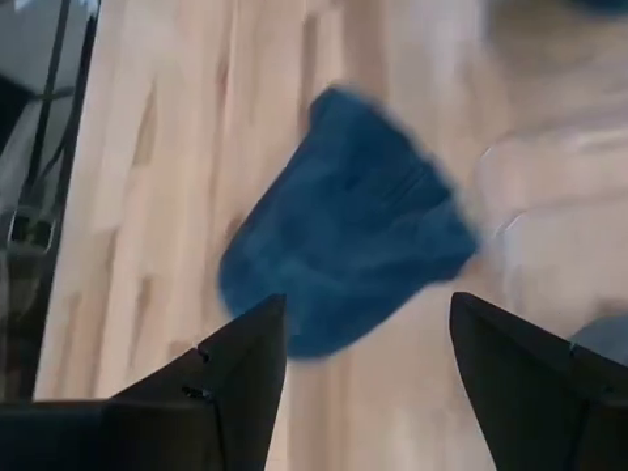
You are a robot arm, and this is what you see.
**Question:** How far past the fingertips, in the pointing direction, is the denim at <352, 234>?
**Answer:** 21.6 cm or so.

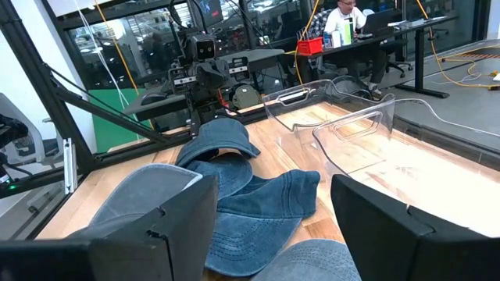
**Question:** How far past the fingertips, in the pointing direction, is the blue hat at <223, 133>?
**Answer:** 34.2 cm or so.

